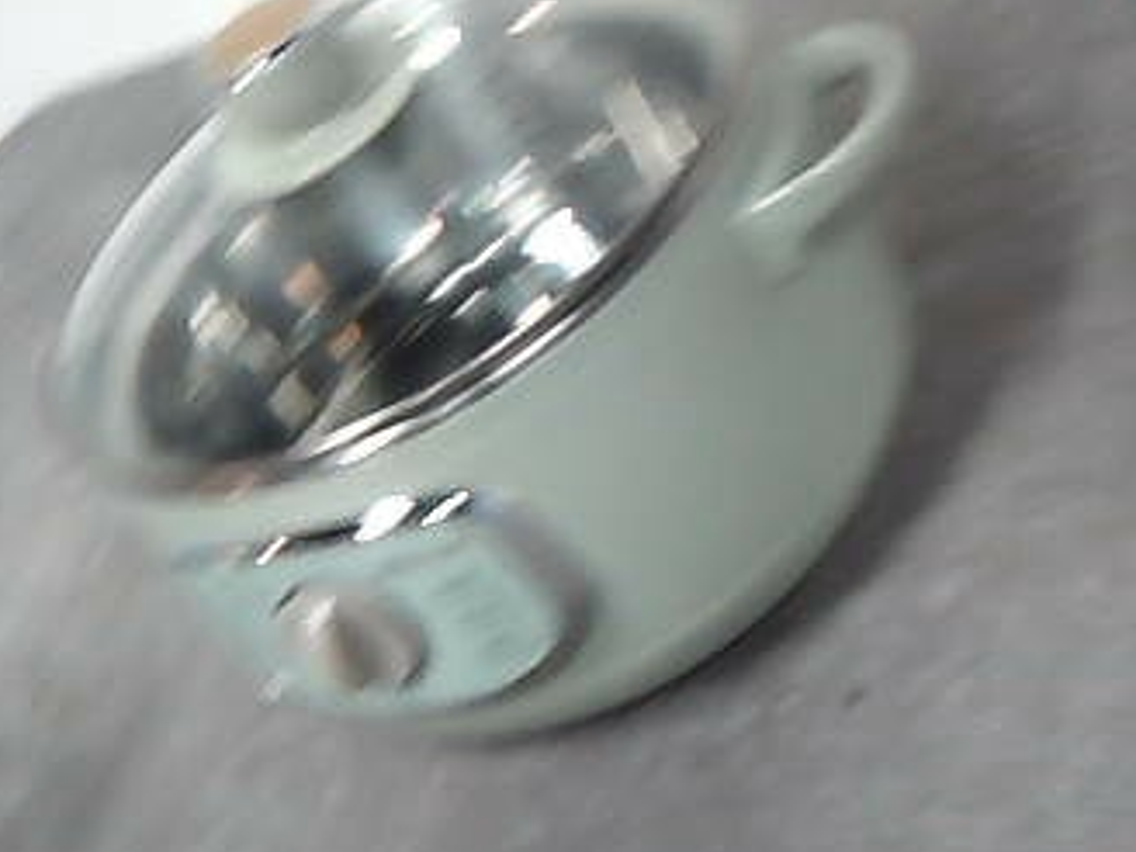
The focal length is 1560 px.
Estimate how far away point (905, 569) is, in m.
0.460
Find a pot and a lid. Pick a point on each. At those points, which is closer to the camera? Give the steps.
Pot: at (483, 365), depth ≈ 37.5 cm
Lid: at (427, 174), depth ≈ 51.8 cm
Compare the depths: 37.5 < 51.8
Closer to the camera: pot
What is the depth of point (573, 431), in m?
0.390
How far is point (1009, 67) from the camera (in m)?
0.583
